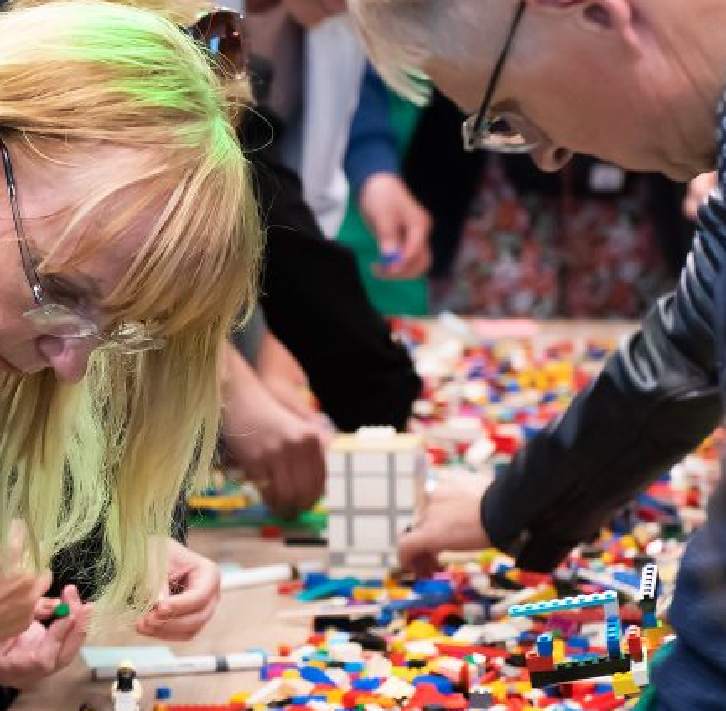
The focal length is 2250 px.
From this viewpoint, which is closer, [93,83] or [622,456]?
[93,83]

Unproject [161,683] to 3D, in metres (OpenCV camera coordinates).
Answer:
(-0.25, 0.40, 2.75)

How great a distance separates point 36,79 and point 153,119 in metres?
0.12

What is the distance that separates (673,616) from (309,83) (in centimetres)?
315

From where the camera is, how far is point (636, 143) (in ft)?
6.88

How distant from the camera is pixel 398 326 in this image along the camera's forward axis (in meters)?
4.80

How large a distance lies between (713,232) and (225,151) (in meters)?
0.58

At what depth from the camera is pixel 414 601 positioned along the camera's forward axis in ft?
10.0

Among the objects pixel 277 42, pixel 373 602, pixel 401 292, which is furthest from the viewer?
pixel 401 292

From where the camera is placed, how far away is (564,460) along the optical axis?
2943 millimetres

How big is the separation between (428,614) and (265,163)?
0.90 metres

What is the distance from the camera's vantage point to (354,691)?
8.66 ft

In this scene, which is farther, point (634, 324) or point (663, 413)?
point (634, 324)

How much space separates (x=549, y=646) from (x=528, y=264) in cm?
245

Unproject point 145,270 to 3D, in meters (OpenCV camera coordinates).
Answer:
(-0.21, -0.08, 2.17)

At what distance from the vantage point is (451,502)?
3.14 m

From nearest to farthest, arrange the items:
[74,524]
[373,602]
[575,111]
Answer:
[575,111], [74,524], [373,602]

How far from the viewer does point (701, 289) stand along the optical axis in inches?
106

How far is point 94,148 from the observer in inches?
85.2

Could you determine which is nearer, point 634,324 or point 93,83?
point 93,83

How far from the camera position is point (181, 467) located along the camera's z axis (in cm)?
253

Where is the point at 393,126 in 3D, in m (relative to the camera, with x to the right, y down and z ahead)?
(0.07, -0.51, 5.04)

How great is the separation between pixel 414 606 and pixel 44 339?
38.2 inches
